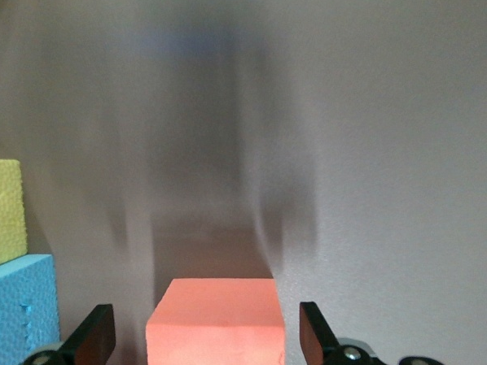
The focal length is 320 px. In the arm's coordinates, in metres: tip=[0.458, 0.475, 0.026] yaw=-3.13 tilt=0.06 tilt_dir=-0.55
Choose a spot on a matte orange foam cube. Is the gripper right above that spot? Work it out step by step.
Matte orange foam cube: at (216, 331)
Going straight down, the gripper lands at: (207, 306)
Gap right in the picture ≈ 0.007 m
Gap up in the picture ≈ 0.005 m, after correcting for the viewing angle (in raw pixels, the point is below the landing spot)
Picture right, in the arm's axes = (cos(yaw), sin(yaw)) = (cos(-3.13), sin(-3.13)) = (-1.000, -0.012)
Picture up, in the arm's axes = (-sin(yaw), cos(yaw)) = (0.012, -1.000)
Move = gap right × picture right + gap up × picture up = 0.007 × (-1.000, -0.012) + 0.005 × (0.012, -1.000) = (-0.007, -0.005) m
New position = tip + move = (0.458, 0.475) + (-0.007, -0.005) = (0.451, 0.470) m
Length of the move = √((-0.007)² + (-0.005)²) = 0.009 m
Lined up (within 0.02 m)? 0.009 < 0.02, so yes
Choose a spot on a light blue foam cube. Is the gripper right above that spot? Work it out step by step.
Light blue foam cube: at (10, 308)
Going straight down, the gripper lands at: (207, 306)
Gap right in the picture ≈ -0.105 m
Gap up in the picture ≈ 0.000 m
Picture right, in the arm's axes = (cos(yaw), sin(yaw)) = (cos(-3.13), sin(-3.13)) = (-1.000, -0.012)
Picture up, in the arm's axes = (-sin(yaw), cos(yaw)) = (0.012, -1.000)
Move = gap right × picture right + gap up × picture up = -0.105 × (-1.000, -0.012) + 0.000 × (0.012, -1.000) = (0.105, 0.001) m
New position = tip + move = (0.458, 0.475) + (0.105, 0.001) = (0.563, 0.476) m
Length of the move = √(0.105² + 0.001²) = 0.105 m
Lined up (within 0.02 m)? 0.105 ≥ 0.02, so no
